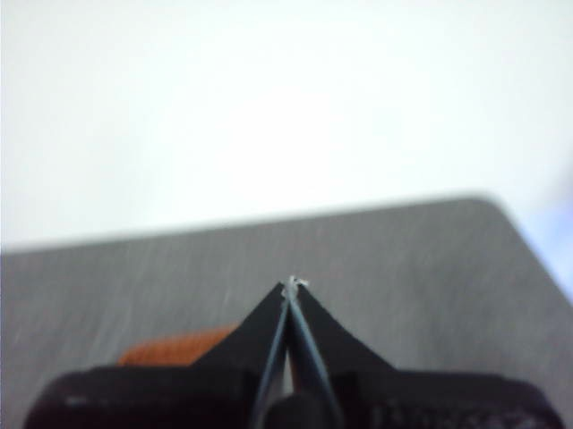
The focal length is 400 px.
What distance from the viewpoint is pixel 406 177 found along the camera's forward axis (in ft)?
2.58

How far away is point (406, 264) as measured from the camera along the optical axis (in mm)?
726

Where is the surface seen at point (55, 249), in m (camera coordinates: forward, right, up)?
(0.828, -0.485, -0.075)

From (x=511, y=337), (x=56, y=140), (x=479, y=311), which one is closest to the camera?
(x=511, y=337)

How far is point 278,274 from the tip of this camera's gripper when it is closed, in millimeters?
603

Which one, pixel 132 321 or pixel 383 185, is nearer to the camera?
pixel 132 321

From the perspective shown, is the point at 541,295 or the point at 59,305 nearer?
the point at 541,295

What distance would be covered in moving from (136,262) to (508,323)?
2.145 ft

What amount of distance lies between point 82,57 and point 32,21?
0.07 meters

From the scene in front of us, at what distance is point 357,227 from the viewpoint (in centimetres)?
81.7

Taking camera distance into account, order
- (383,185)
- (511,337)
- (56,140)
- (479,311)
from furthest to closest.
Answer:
(383,185), (56,140), (479,311), (511,337)

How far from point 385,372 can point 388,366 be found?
26mm

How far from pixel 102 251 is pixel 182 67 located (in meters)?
0.41

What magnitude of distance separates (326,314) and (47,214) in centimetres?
82.5

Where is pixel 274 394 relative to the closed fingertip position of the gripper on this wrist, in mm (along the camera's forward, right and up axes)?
(-36, -5, -18)

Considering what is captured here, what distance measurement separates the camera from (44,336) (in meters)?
0.66

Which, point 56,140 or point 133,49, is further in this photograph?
point 56,140

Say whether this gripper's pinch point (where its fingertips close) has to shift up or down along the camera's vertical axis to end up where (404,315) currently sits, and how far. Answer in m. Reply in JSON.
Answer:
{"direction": "down", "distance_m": 0.136}

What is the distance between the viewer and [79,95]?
2.095ft

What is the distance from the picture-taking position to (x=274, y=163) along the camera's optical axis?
2.445 ft

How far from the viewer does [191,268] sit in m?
0.76

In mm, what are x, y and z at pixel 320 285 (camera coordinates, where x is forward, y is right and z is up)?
(703, 48, -127)

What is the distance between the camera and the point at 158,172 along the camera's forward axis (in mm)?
738

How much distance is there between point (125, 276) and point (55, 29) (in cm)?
42.1

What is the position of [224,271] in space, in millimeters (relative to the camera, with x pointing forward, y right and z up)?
(747, -128, -108)

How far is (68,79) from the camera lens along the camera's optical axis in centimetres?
62.0

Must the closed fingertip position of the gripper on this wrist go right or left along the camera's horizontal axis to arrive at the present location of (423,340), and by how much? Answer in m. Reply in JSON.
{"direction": "right", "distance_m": 0.193}
